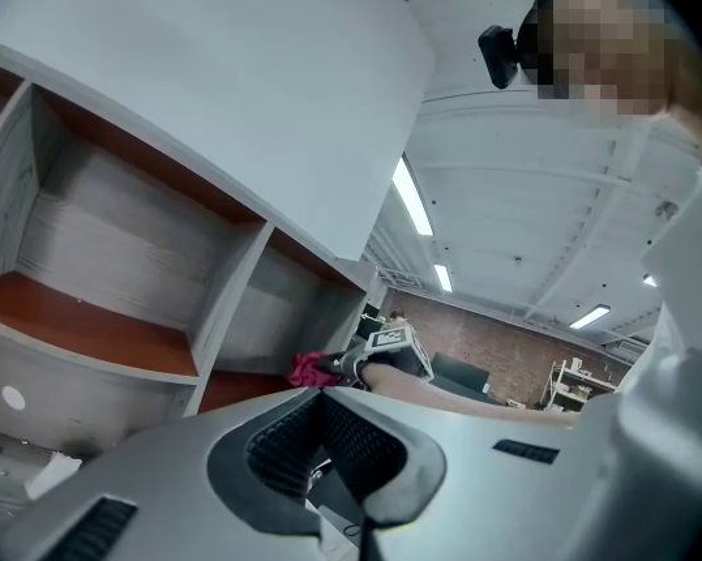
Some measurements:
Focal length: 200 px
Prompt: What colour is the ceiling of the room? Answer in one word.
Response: White

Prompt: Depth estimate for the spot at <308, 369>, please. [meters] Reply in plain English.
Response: Somewhere near 0.338 m.

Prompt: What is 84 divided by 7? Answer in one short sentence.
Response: 84 divided by 7 is 12.

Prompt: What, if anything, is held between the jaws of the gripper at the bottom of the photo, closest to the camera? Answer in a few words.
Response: Nothing clearly visible

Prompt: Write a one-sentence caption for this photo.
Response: A tilted wide-angle view from a gripper shows a shelving unit being wiped in a large room with a brick wall.

